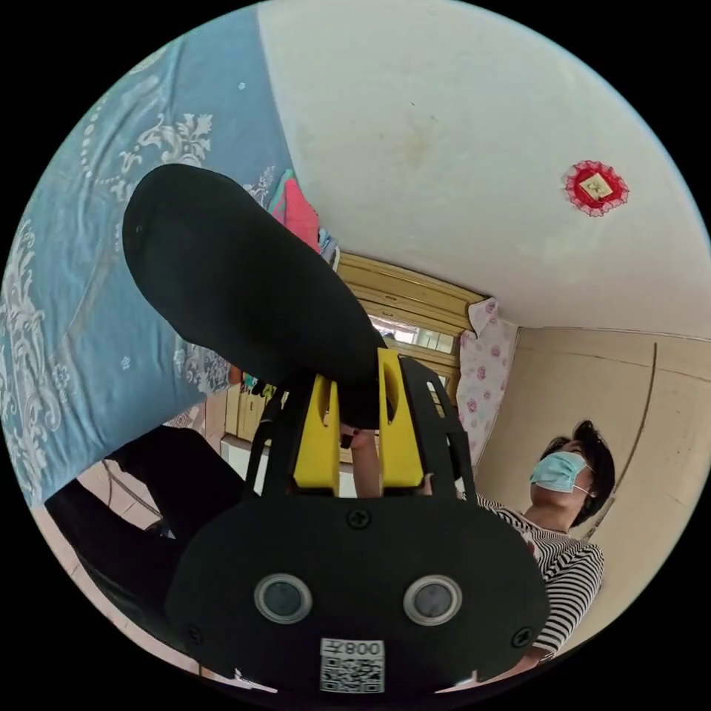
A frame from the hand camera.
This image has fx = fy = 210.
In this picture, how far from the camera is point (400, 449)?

7 cm.

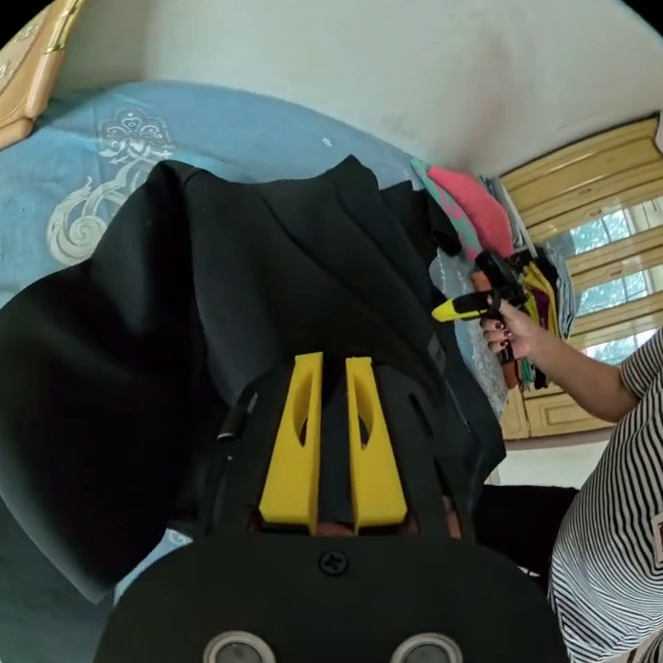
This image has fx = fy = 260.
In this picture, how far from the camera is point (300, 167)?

40 cm.

